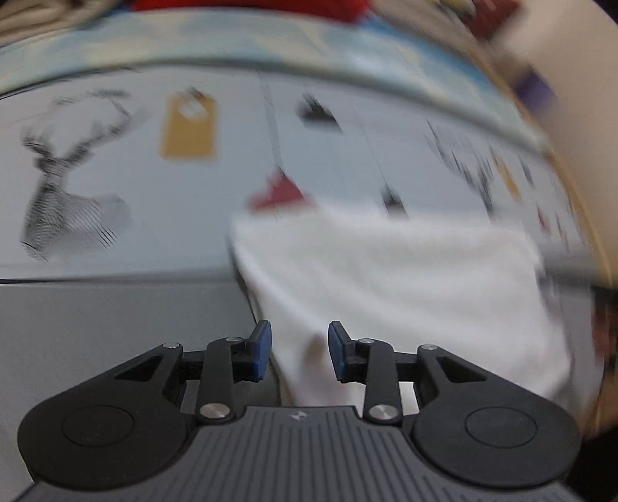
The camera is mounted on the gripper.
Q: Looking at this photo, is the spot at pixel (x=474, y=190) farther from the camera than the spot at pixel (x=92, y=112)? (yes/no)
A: Yes.
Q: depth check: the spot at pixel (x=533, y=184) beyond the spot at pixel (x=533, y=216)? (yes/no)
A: Yes.
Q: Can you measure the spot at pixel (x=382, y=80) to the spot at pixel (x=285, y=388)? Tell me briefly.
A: Straight line: 53.8 cm.
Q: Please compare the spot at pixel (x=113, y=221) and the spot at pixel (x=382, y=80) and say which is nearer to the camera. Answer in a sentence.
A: The spot at pixel (x=113, y=221) is in front.
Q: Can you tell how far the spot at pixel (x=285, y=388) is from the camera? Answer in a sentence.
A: The spot at pixel (x=285, y=388) sits about 19.5 cm away.
